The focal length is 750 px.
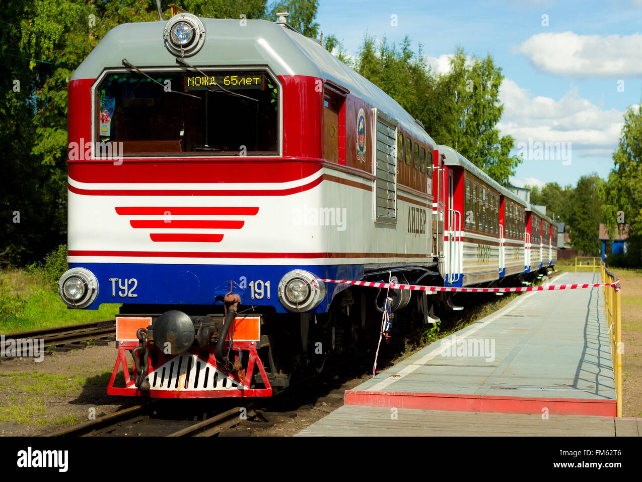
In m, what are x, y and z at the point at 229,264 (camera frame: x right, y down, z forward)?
(-0.87, 0.22, 7.12)

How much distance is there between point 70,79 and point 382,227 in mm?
3942

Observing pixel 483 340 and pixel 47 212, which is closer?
pixel 483 340

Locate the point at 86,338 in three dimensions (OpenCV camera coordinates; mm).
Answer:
(-4289, 1772, 13771)

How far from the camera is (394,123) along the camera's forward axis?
32.3 feet

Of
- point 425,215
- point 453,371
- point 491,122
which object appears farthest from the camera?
point 491,122

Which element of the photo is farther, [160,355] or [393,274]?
[393,274]

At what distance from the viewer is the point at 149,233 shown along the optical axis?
723cm

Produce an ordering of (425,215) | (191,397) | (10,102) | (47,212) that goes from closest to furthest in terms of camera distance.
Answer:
(191,397) → (425,215) → (10,102) → (47,212)

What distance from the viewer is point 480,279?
58.3ft

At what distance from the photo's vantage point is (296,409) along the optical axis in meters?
8.12

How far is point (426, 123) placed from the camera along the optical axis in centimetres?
4245

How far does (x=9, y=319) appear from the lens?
15.7 metres

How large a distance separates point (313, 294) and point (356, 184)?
67.7 inches

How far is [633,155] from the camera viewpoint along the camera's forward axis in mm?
63249

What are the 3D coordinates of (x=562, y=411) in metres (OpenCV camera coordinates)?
(2.34, 1.64, 7.29)

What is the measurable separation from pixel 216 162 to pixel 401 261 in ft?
13.1

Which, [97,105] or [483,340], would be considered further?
[483,340]

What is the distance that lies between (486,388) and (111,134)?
4671 millimetres

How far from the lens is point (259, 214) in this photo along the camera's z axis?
23.1ft

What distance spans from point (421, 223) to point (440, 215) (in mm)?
1708

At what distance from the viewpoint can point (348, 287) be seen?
827cm
